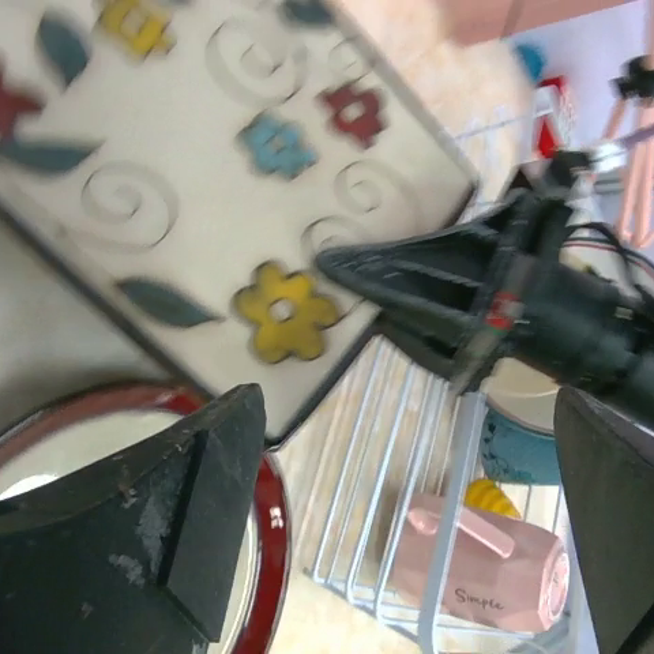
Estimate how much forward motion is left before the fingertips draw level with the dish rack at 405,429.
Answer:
Looks like 17.4 cm.
